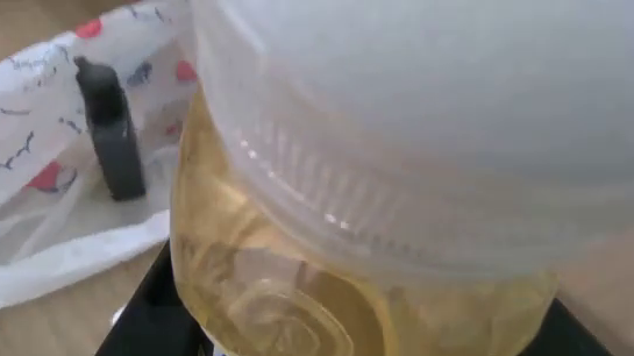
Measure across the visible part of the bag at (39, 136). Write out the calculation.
Real span ≈ 18.0 cm
Opposite edges: (7, 59), (96, 271)
Span in pixels = √((96 − 7)² + (271 − 59)²) = 230 px
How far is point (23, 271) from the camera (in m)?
0.27
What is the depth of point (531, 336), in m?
0.07
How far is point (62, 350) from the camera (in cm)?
28.7
